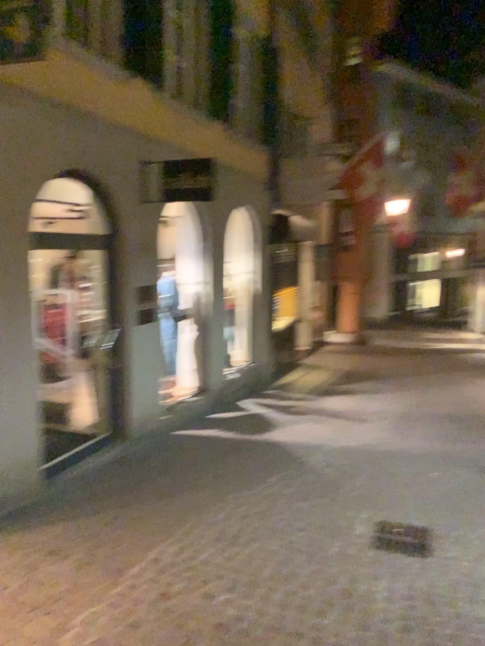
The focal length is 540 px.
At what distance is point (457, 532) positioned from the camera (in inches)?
151

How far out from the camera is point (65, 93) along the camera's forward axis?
13.7ft

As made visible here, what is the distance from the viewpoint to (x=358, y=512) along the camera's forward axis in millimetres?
4164

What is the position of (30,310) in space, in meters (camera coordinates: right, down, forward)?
(-1.59, -0.04, 4.03)

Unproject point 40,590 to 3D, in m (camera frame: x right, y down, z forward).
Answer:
(-1.08, 1.48, 2.88)

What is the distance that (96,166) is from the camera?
484cm

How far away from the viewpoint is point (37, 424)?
4.23 metres

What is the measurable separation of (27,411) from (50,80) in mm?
2508

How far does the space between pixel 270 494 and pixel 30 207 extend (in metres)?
2.97

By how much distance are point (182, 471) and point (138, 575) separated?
5.99 ft

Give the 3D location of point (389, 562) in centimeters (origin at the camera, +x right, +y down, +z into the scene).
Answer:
(93, 155, 337)

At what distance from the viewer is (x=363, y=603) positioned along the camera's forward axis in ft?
9.53

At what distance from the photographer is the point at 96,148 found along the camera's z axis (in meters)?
4.77

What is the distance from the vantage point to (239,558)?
336 centimetres

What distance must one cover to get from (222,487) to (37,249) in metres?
2.49

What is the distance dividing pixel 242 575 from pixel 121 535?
0.93 m

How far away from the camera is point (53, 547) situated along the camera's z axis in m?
3.38
